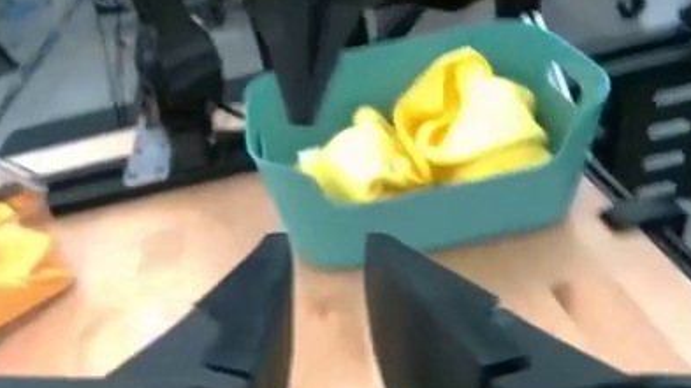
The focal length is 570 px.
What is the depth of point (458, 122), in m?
0.476
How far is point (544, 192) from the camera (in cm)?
43.0
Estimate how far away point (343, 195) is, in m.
0.433
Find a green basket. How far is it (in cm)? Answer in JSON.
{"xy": [440, 216], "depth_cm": 43.1}
